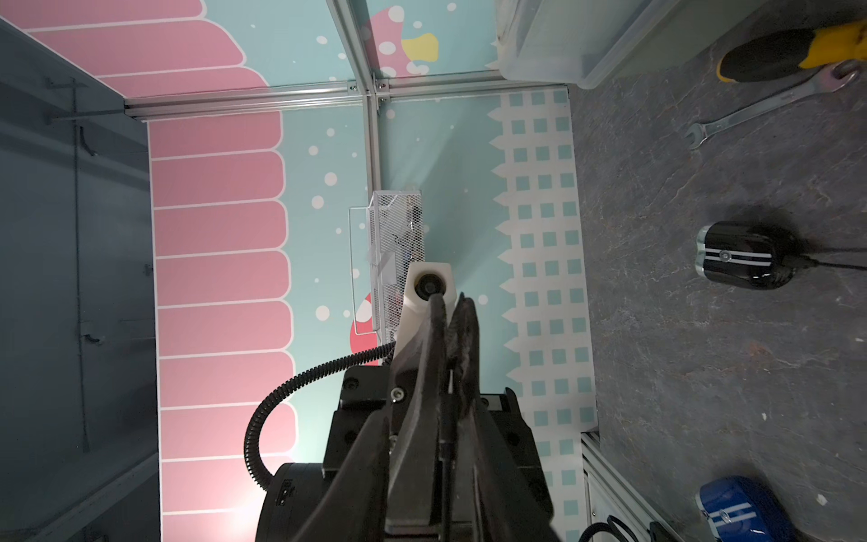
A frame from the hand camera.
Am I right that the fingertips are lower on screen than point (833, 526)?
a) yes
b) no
b) no

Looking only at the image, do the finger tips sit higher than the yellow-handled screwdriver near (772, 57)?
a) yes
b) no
b) no

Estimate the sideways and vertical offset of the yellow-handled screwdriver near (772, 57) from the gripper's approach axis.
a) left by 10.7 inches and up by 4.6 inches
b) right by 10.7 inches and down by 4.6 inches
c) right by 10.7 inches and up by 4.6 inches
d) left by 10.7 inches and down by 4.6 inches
c) right by 10.7 inches and up by 4.6 inches

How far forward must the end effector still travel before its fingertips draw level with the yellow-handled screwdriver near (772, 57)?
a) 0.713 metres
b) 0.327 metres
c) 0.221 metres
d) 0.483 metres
c) 0.221 metres

